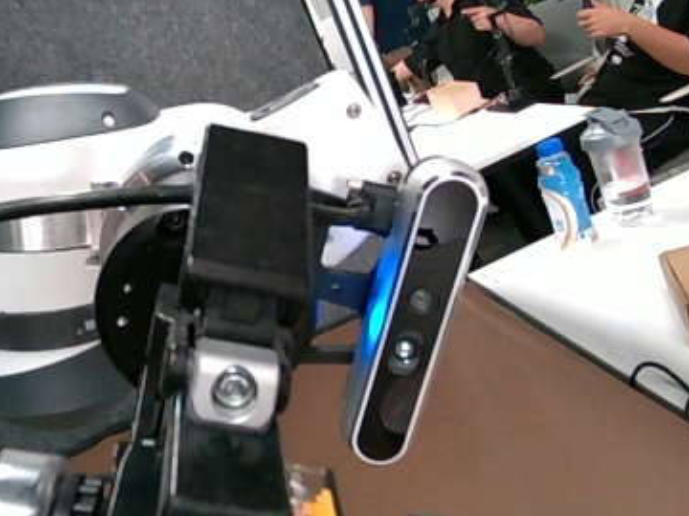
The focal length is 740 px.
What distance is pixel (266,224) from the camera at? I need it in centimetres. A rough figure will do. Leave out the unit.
18

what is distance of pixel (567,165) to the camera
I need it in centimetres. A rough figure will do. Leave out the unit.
131

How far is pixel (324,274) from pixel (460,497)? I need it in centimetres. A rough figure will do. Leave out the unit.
69

